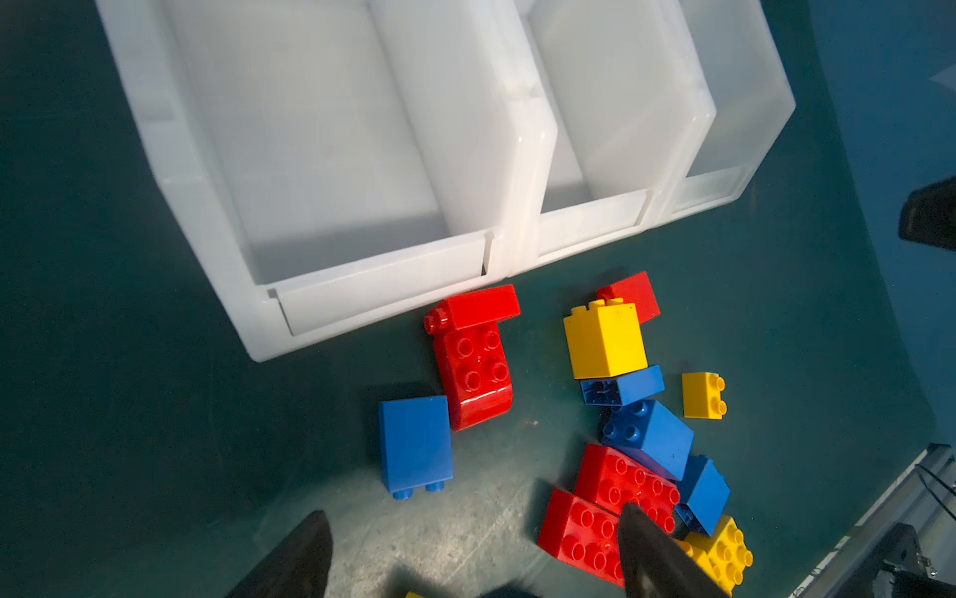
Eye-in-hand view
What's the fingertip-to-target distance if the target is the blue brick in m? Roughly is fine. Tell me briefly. Roughly 0.07 metres.
